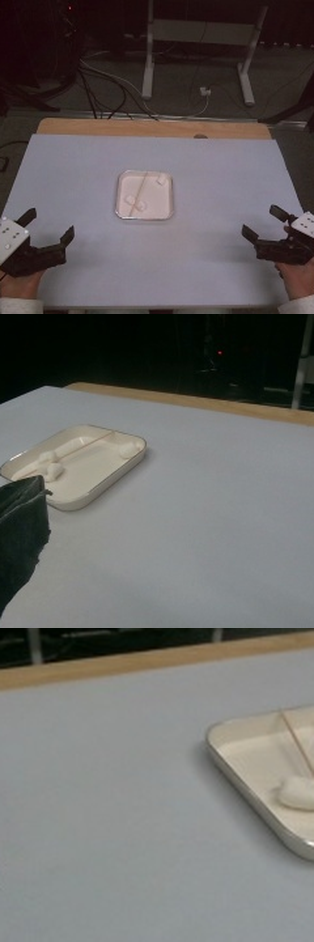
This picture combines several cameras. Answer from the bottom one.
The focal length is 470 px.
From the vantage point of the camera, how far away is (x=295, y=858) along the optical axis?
27.8 centimetres

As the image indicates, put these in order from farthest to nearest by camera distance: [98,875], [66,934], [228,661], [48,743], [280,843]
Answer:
1. [228,661]
2. [48,743]
3. [280,843]
4. [98,875]
5. [66,934]

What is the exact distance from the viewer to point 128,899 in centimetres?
25.2

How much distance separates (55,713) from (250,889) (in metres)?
0.234

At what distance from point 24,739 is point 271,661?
0.291 m

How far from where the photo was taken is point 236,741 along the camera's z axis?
1.223 feet

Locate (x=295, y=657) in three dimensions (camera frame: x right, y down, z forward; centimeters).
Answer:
(15.9, -14.7, 52.4)

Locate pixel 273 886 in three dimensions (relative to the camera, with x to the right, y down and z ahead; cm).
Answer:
(6.5, 5.6, 26.1)

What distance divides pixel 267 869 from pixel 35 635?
159.6 cm

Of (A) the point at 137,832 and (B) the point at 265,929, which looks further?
(A) the point at 137,832

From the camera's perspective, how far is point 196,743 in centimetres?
37.5

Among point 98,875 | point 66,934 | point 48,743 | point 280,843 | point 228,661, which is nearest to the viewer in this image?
point 66,934

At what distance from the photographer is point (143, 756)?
1.174ft

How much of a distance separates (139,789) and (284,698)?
0.196 meters

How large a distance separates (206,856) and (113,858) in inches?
2.14

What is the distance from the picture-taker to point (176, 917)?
0.801 ft

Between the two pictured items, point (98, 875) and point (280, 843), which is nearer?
point (98, 875)

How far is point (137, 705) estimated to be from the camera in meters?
0.422

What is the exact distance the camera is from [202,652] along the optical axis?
1.853 feet

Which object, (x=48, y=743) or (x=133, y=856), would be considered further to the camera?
(x=48, y=743)

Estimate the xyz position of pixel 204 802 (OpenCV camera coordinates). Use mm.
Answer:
(32, 11, 318)

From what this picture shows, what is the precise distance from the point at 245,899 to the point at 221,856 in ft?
0.107

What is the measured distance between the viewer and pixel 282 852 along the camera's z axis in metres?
0.282
